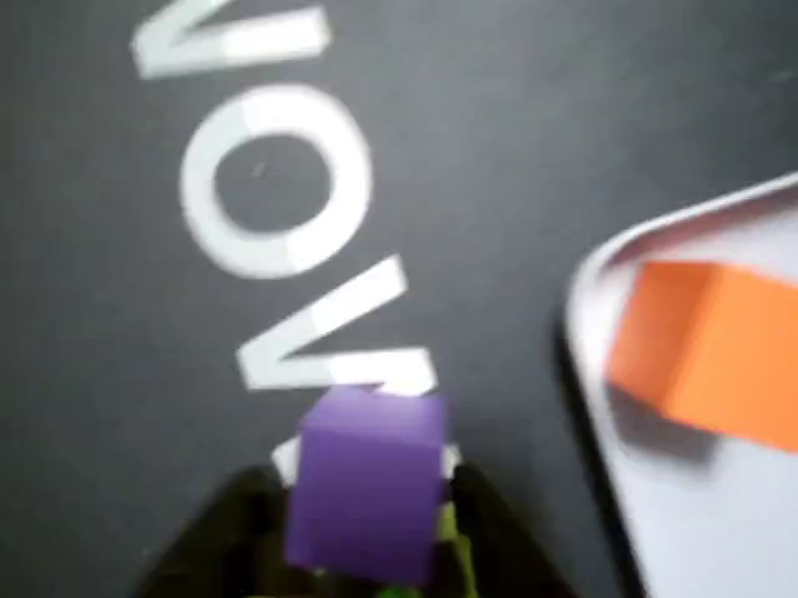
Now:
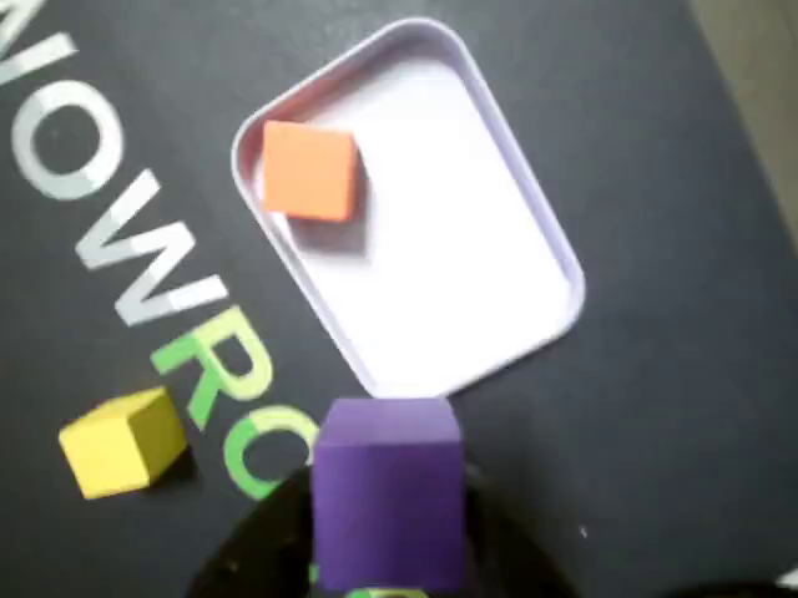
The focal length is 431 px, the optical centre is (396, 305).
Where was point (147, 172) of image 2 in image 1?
[392, 260]
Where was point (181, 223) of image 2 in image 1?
[416, 351]
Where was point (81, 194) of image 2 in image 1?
[268, 273]
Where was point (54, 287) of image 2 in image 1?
[177, 402]
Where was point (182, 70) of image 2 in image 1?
[496, 124]
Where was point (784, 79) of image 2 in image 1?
out of view
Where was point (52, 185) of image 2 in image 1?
[228, 247]
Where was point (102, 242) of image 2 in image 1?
[283, 354]
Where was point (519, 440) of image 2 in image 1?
out of view
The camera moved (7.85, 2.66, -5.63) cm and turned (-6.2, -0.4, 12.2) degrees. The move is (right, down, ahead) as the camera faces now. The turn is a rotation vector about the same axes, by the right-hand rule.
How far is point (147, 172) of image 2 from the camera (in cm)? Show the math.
Same point in image 1: (392, 260)
Lens distortion: small
Corrected for the turn = (392, 260) rotated by (6.2, 0.4, -12.2) degrees = (380, 214)
Parallax in x = 380 − 147 = 233 px
Pixels from centre = 380 − 396 = -16 px
Depth = (focal length × move right − pixels from centre × move ahead) ÷ parallax = (431 × 7.85 − (-16) × (-5.63)) ÷ 233 = (3383.35 − 90.08) ÷ 233 = 3293.27 ÷ 233 = 14.1 cm
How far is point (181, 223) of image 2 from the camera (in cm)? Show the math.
Same point in image 1: (416, 351)
Lens distortion: small
Corrected for the turn = (416, 351) rotated by (6.2, 0.4, -12.2) degrees = (423, 299)
Parallax in x = 423 − 181 = 242 px
Pixels from centre = 423 − 396 = 27 px
Depth = (focal length × move right − pixels from centre × move ahead) ÷ parallax = (431 × 7.85 − 27 × (-5.63)) ÷ 242 = (3383.35 − (-152.01)) ÷ 242 = 3535.36 ÷ 242 = 14.6 cm
